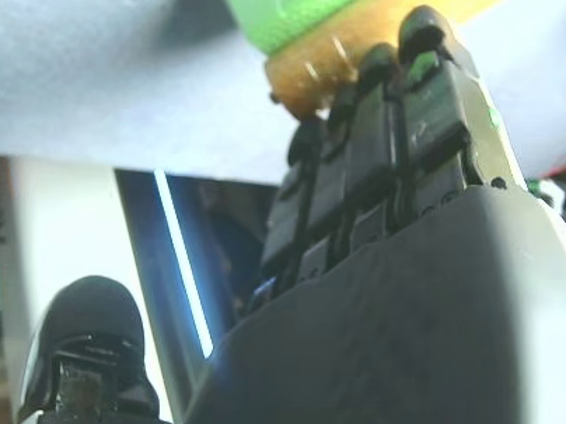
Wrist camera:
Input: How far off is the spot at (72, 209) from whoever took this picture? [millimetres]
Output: Roughly 590 millimetres.
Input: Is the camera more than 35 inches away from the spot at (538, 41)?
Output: No.
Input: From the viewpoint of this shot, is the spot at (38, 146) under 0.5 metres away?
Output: Yes.
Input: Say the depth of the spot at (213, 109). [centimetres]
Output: Roughly 29.5 centimetres.
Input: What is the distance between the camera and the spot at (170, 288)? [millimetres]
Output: Roughly 572 millimetres.
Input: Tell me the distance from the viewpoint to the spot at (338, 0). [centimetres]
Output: Roughly 16.2 centimetres.
